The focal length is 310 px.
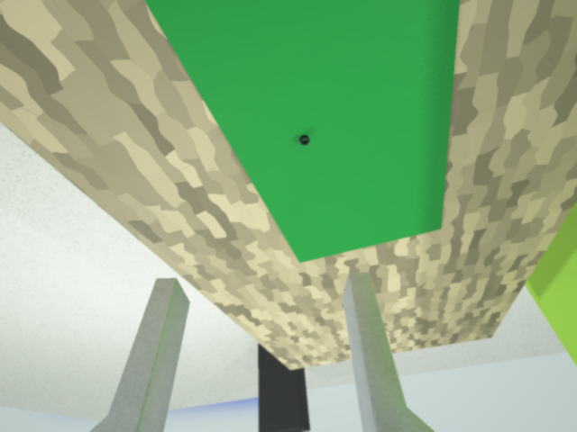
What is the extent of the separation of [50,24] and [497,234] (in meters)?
0.602

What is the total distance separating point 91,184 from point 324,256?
33.8cm

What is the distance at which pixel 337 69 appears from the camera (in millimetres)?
274

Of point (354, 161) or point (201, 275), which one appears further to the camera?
point (201, 275)

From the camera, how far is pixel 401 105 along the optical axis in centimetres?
30.5

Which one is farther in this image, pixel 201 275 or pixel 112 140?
pixel 201 275

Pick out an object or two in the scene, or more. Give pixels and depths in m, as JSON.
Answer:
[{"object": "nut", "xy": [304, 142], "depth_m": 0.327}]

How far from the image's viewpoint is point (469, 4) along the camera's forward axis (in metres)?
0.243

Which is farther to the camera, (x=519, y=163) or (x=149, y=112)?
(x=519, y=163)

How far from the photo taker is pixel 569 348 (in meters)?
0.823

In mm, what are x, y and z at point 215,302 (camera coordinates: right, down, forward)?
(-142, 171, 603)

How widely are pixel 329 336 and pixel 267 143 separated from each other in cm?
61.6

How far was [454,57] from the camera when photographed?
0.894 ft

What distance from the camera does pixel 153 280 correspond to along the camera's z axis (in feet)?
5.883

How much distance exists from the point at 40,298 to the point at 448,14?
2382 mm

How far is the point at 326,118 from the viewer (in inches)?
12.19

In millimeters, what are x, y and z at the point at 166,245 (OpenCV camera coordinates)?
(-179, 43, 452)

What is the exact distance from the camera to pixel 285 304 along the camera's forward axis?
0.631 metres
